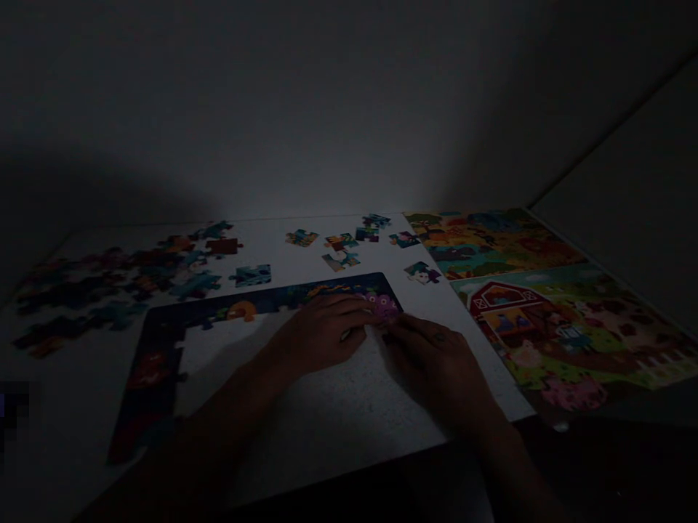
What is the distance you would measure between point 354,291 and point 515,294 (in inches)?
10.11

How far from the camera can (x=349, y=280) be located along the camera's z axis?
1.140 feet

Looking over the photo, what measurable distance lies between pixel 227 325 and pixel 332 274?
0.159 metres

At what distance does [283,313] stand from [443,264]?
0.274 metres

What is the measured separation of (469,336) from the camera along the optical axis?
0.285m

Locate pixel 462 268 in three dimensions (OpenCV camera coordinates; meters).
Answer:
(0.196, 0.015, 0.374)

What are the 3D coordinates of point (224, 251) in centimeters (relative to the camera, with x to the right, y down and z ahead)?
(-20.0, -2.2, 38.5)

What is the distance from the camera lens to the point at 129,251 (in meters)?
0.385

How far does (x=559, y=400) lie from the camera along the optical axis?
0.767 ft

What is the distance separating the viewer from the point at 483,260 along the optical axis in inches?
15.41

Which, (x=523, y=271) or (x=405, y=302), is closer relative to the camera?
(x=405, y=302)

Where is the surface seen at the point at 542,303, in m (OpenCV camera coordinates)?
(0.303, 0.087, 0.328)

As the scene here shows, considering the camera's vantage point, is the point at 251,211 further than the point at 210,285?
Yes

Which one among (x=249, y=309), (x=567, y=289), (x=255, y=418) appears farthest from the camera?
(x=567, y=289)

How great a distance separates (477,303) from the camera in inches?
12.76

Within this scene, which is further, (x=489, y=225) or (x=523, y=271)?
(x=489, y=225)

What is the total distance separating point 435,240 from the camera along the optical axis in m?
0.424

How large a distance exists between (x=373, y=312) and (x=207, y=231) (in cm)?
34.0

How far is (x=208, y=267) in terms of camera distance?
36.1 cm

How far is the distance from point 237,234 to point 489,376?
464mm

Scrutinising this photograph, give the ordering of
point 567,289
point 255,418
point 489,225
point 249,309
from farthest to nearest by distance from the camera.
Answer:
1. point 489,225
2. point 567,289
3. point 249,309
4. point 255,418

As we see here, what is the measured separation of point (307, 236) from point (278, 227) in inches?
2.40

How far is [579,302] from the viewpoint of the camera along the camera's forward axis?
335mm
